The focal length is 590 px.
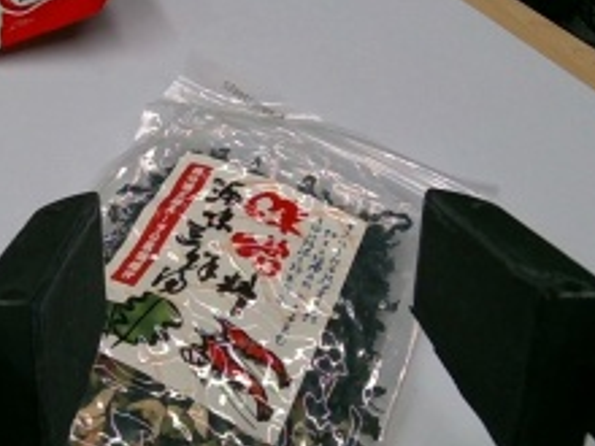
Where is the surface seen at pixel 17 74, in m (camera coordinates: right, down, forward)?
(-0.178, -0.095, 0.350)

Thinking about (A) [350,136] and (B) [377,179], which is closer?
(B) [377,179]

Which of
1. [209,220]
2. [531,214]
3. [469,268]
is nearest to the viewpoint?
[469,268]

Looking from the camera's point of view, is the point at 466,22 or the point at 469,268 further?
the point at 466,22

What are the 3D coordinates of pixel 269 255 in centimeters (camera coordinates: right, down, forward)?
(-1.4, 1.4, 26.7)

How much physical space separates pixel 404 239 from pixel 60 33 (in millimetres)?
267

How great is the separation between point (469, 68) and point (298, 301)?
245 millimetres

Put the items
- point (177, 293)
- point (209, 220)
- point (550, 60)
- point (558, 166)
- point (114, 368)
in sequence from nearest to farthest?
point (114, 368), point (177, 293), point (209, 220), point (558, 166), point (550, 60)

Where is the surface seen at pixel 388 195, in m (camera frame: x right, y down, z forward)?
(0.046, -0.015, 0.318)

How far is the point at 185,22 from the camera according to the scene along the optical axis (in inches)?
16.10

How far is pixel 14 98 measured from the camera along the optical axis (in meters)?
0.34

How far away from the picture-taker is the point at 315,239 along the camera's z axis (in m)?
0.28

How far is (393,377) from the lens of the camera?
0.26m

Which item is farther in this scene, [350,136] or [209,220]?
[350,136]

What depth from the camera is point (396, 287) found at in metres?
0.28

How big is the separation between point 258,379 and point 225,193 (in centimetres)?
9.7

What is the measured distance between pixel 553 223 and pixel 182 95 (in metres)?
0.22

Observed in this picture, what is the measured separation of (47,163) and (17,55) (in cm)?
10.3

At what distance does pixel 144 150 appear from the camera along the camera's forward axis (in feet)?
1.03

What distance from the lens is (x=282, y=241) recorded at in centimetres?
27.3

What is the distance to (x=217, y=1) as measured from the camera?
43.0cm

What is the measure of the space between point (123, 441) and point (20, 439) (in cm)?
15.0

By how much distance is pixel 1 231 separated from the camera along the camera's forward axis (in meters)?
0.28
